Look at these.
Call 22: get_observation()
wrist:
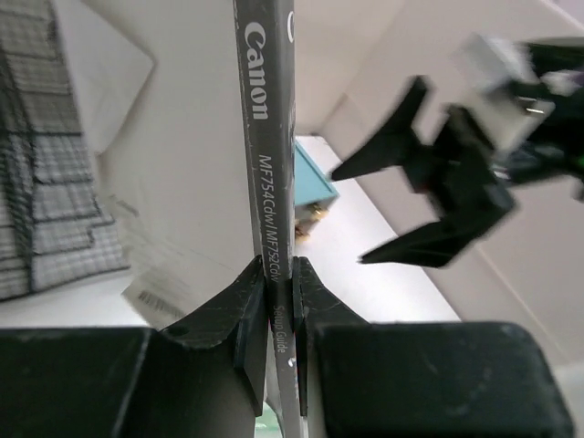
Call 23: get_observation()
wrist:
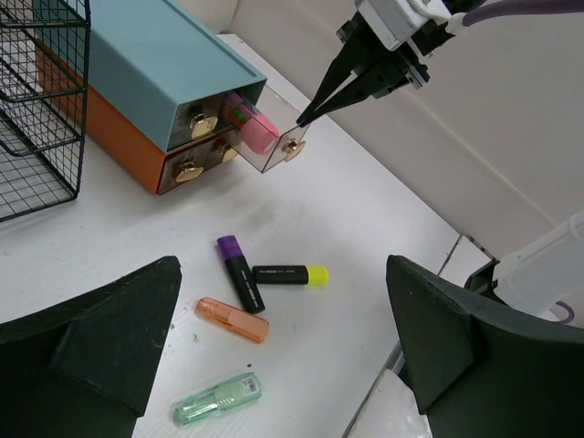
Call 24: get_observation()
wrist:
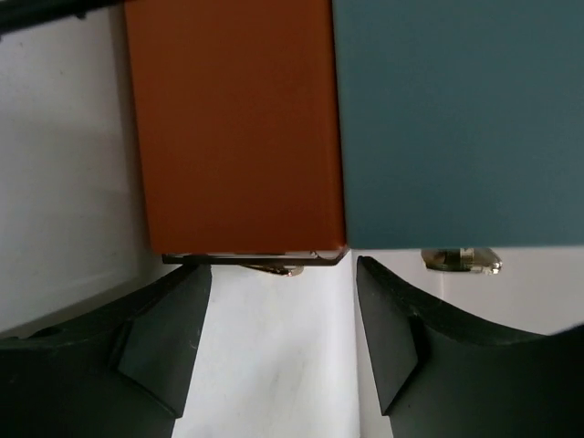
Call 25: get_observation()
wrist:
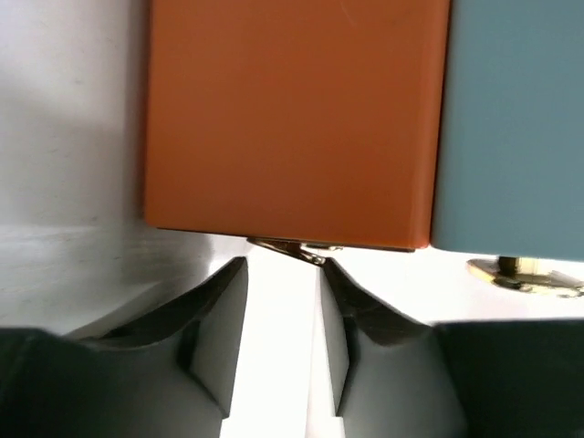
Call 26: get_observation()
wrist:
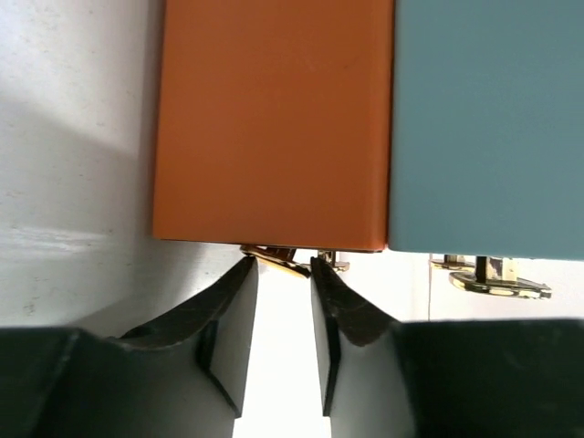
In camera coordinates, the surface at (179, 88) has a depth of 10.9 centimetres.
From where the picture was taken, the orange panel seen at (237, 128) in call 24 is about 11.3 centimetres away.
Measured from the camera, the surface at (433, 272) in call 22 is 89.2 centimetres away.
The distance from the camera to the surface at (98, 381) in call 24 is 6.7 centimetres.
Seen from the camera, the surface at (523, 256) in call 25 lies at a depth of 7.7 centimetres.
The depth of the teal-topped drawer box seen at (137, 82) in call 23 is 37.7 centimetres.
